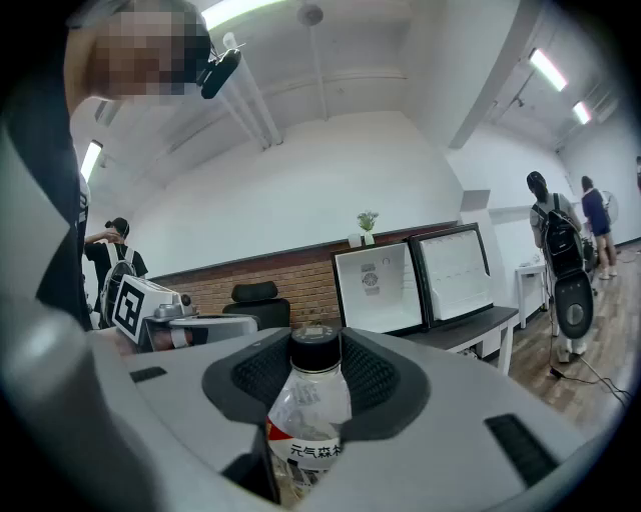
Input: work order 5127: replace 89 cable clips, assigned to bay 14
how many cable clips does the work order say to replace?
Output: it says to replace 89 cable clips.
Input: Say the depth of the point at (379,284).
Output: About 0.91 m.
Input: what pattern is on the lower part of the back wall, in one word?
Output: brick
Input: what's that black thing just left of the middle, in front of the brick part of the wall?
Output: it's a black office chair with a headrest.
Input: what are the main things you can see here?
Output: a bottle, gripper, people, chair, plant, table, white panels
